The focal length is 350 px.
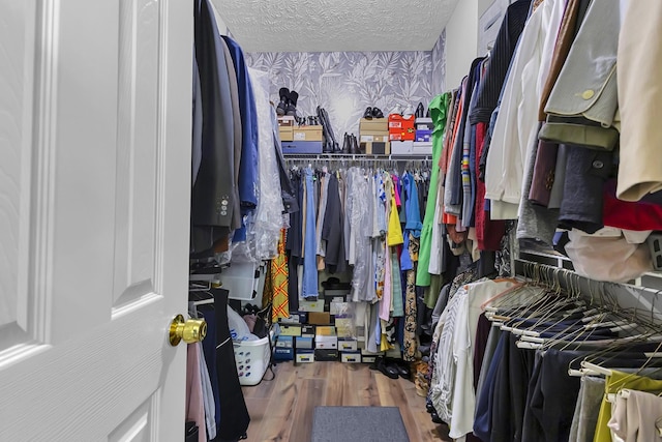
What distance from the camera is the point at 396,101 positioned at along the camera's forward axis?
321cm

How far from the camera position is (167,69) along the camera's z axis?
1.98 feet

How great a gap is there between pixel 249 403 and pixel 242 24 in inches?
110

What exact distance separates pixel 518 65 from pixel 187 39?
93 cm

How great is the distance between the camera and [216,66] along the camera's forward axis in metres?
1.01

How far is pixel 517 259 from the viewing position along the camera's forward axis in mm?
1617

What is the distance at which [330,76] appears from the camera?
3236 millimetres

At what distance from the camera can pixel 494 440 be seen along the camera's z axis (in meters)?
1.09

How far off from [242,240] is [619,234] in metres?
1.12

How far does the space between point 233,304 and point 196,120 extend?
74.0 inches

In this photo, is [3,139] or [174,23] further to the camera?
[174,23]

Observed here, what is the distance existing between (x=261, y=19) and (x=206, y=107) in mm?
2125

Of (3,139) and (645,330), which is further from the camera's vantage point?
(645,330)

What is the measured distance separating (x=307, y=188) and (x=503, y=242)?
1472mm

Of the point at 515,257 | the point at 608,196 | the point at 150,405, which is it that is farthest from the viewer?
the point at 515,257

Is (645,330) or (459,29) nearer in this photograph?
(645,330)

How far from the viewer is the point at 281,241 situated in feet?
8.70

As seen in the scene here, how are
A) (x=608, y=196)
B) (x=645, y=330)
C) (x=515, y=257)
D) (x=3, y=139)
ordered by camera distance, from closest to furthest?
(x=3, y=139) < (x=608, y=196) < (x=645, y=330) < (x=515, y=257)

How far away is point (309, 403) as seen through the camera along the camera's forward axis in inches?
87.8

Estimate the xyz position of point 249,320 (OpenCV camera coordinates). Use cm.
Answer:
(-59, 72, 255)

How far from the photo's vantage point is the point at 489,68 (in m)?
1.30

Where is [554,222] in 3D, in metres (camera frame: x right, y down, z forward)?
(0.52, 0.00, 0.82)

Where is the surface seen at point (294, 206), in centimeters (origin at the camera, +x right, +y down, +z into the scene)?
(-21, -8, 199)
